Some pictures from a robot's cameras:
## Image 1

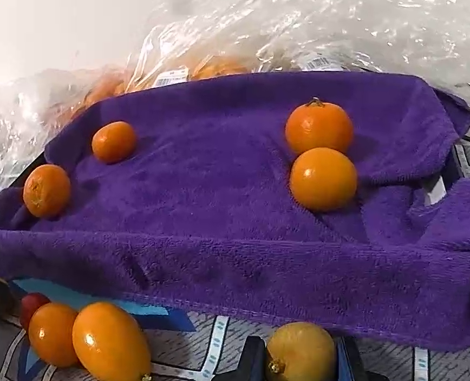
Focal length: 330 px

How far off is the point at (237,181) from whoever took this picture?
The estimated depth of the point at (237,181) from the camera is 21.2 cm.

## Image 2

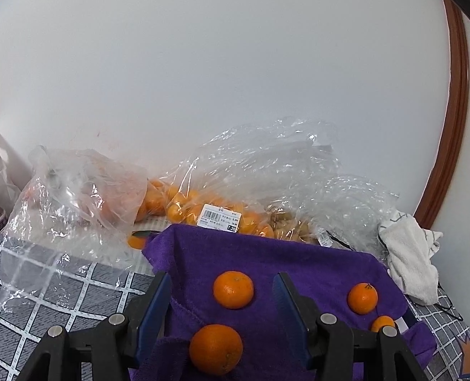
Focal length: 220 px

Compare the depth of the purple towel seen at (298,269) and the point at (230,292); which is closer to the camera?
Between the purple towel seen at (298,269) and the point at (230,292), the one more in the foreground is the point at (230,292).

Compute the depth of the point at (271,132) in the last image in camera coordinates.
The point at (271,132) in the last image has a depth from the camera of 34.2 cm.

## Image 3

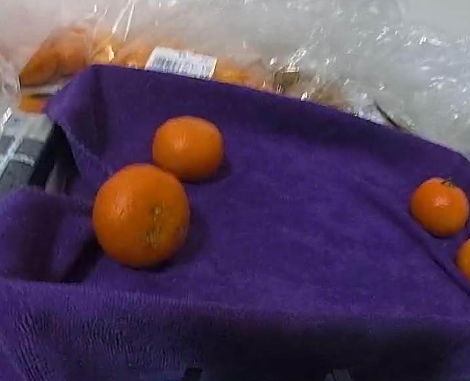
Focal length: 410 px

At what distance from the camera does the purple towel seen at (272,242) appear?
The z-distance from the camera to the purple towel seen at (272,242) is 20.5 cm.

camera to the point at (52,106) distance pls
The camera is separated from the point at (52,106) by 22.9 cm.

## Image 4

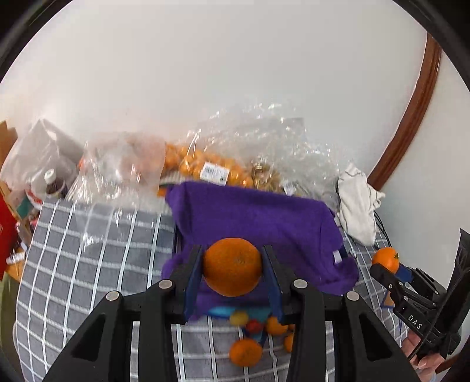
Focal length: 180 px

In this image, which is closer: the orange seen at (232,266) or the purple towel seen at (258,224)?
Of the two, the orange seen at (232,266) and the purple towel seen at (258,224), the one nearest the camera is the orange.

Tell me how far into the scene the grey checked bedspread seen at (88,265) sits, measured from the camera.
The grey checked bedspread seen at (88,265) has a depth from the camera of 19.5 cm.

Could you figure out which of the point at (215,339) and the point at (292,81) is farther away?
Comparing the point at (215,339) with the point at (292,81), the object at greater depth is the point at (292,81).

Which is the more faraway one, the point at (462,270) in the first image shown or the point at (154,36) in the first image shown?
Of the point at (462,270) in the first image shown and the point at (154,36) in the first image shown, the one with the larger depth is the point at (154,36) in the first image shown.

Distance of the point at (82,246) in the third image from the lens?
The range from the camera to the point at (82,246) in the third image is 15.6 cm.

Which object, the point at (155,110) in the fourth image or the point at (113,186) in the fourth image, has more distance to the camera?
Between the point at (155,110) in the fourth image and the point at (113,186) in the fourth image, the one lying at greater depth is the point at (155,110) in the fourth image.

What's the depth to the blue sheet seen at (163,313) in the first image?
From the look of it, the blue sheet seen at (163,313) in the first image is 14.8 cm from the camera.

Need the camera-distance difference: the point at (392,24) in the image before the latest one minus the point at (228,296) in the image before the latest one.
With the point at (228,296) in the image before the latest one set to zero depth, the point at (392,24) in the image before the latest one sits at 22.9 cm.

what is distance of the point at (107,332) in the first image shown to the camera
The distance between the camera and the point at (107,332) in the first image shown comes out to 11.8 cm.

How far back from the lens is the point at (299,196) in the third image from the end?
The point at (299,196) in the third image from the end sits 38.1 cm from the camera.

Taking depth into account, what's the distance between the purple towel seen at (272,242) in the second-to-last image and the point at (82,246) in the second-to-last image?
The distance from the purple towel seen at (272,242) in the second-to-last image to the point at (82,246) in the second-to-last image is 9.5 cm.

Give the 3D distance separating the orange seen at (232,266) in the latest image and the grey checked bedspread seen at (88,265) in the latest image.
A straight line from the orange seen at (232,266) in the latest image to the grey checked bedspread seen at (88,265) in the latest image would be 24.3 cm long.

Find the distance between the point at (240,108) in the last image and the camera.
The range from the camera to the point at (240,108) in the last image is 36.0 cm.

